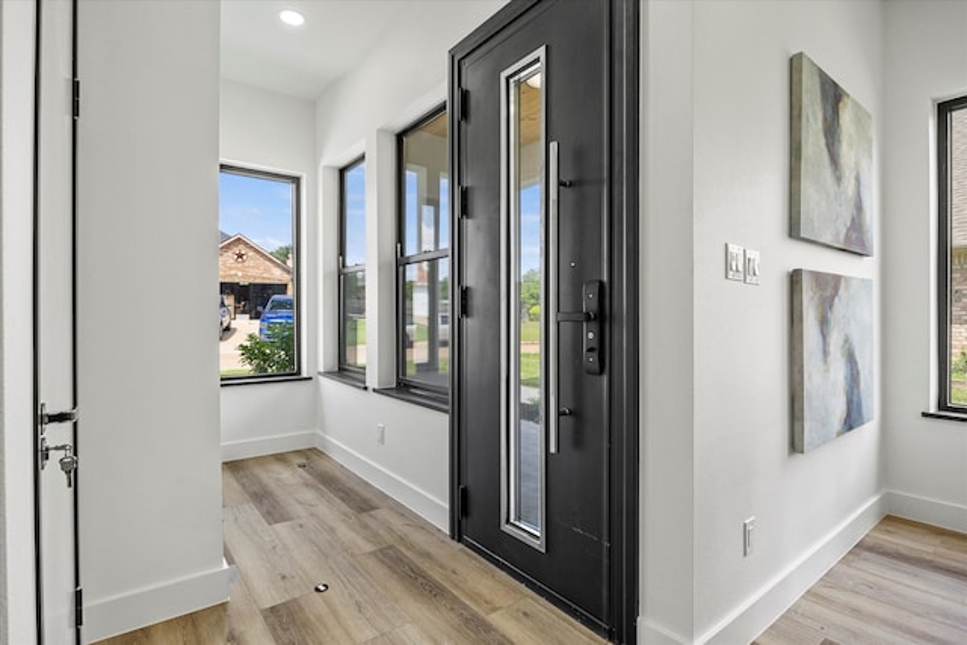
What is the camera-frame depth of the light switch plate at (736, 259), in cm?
168.5
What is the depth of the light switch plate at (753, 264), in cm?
176.7
